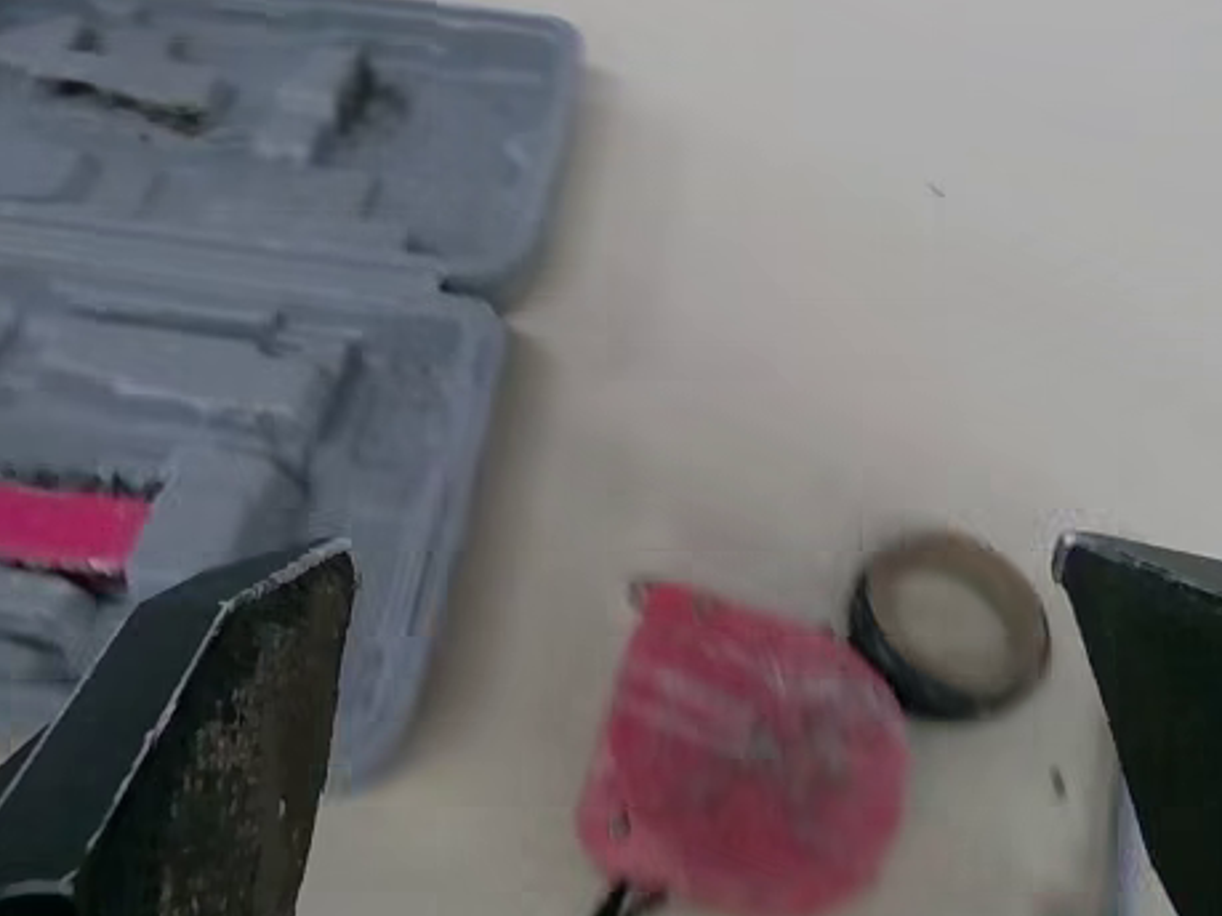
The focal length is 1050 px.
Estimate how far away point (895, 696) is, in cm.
21.6
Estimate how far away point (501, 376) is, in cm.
26.7
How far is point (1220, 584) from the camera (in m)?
0.079
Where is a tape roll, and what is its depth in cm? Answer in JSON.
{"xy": [946, 693], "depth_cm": 21.2}
